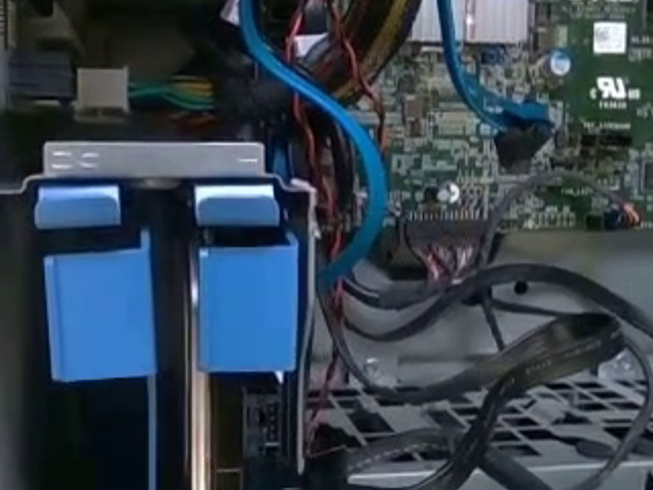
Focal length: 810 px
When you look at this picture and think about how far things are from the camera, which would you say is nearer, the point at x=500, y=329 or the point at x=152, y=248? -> The point at x=152, y=248.
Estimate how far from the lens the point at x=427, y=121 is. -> 31.1 cm.
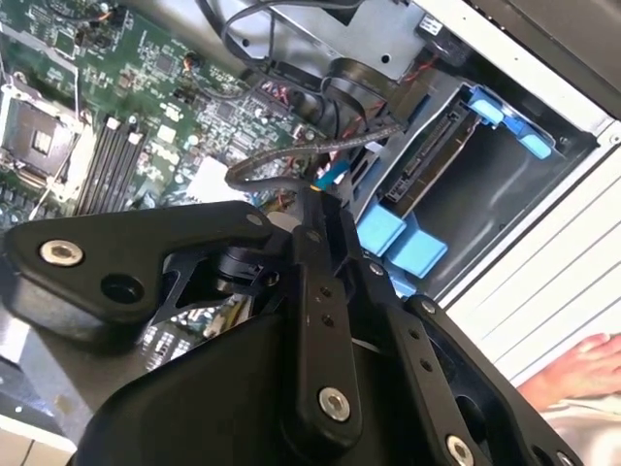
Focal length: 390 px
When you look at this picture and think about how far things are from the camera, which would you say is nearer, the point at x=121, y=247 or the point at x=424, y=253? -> The point at x=121, y=247.
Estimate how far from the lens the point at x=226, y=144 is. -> 33.8 cm.
